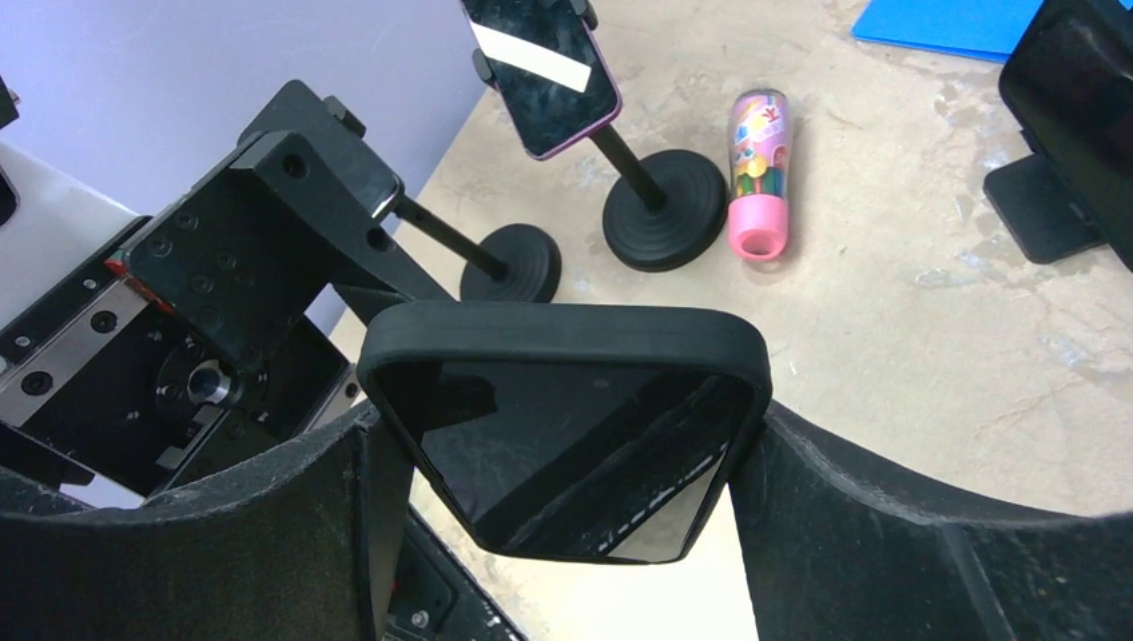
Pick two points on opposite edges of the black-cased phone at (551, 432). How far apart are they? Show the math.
Real span ≈ 7.1 cm
Edges: (394, 427), (749, 439)
Apparent span = √((749 - 394)² + (439 - 427)²) = 355 px
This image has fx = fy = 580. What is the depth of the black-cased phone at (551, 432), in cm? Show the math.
Distance = focal length · real span / apparent span = 580 · 7.1 / 355 = 11.6 cm
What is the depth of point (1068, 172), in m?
0.314
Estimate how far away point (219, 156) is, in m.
0.558
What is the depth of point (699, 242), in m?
0.463
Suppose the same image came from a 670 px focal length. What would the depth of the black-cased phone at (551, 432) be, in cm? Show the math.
Distance = focal length · real span / apparent span = 670 · 7.1 / 355 = 13.4 cm
